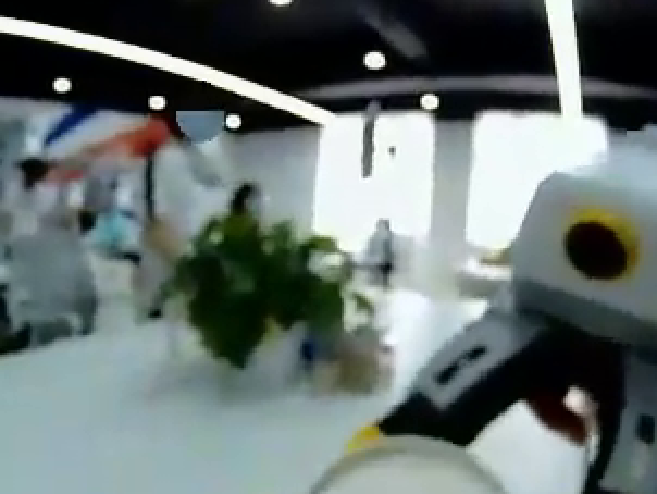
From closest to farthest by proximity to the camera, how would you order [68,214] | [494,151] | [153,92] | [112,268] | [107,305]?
1. [107,305]
2. [112,268]
3. [68,214]
4. [494,151]
5. [153,92]

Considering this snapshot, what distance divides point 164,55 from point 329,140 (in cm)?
255.3

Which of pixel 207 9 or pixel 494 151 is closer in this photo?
pixel 207 9

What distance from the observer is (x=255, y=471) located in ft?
1.73

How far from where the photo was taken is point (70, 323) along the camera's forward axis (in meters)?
1.64

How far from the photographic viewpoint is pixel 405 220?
216.91 inches

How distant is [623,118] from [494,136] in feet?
5.13

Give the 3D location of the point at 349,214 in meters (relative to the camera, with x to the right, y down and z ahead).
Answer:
(0.251, -0.402, 5.716)

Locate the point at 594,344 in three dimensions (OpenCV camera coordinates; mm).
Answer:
(105, 37, 159)

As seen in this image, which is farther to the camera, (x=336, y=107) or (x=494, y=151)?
(x=336, y=107)

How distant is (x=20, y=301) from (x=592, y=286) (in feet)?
9.03

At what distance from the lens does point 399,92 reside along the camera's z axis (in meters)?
5.06

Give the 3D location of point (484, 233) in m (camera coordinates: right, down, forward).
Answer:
(1.781, -0.176, 5.148)

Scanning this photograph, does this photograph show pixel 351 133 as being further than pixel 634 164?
Yes

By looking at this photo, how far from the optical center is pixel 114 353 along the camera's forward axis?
1.00 metres

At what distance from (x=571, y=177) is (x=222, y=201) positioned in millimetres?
1652

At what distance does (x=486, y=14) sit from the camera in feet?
10.69

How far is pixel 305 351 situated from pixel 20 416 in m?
0.55

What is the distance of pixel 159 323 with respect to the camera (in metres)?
1.34

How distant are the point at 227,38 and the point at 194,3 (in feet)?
2.59

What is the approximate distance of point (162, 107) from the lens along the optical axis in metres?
5.58

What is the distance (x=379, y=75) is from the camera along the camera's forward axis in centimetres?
495.4

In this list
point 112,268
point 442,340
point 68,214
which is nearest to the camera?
point 442,340
